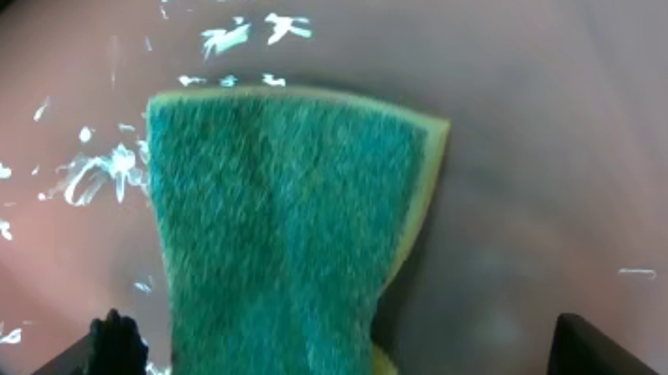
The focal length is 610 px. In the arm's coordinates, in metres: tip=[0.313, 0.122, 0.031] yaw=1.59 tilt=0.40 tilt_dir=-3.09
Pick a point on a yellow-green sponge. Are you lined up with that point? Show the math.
Yellow-green sponge: at (295, 169)
Where the gripper would land: (344, 303)
Gap right in the image: about -0.009 m
Gap up in the image: about 0.026 m
Image right, in the arm's axes = (cos(yaw), sin(yaw)) = (cos(1.59), sin(1.59)) = (-0.019, 1.000)
Image up, in the arm's axes = (-sin(yaw), cos(yaw)) = (-1.000, -0.019)
Move = gap right * image right + gap up * image up = -0.009 * (-0.019, 1.000) + 0.026 * (-1.000, -0.019) = (-0.026, -0.009) m
New position = tip + move = (0.313, 0.122) + (-0.026, -0.009) = (0.287, 0.113) m
Distance to move = sqrt((-0.026)^2 + (-0.009)^2) = 0.028 m
Lined up (within 0.02 m)? 0.028 >= 0.02, so no
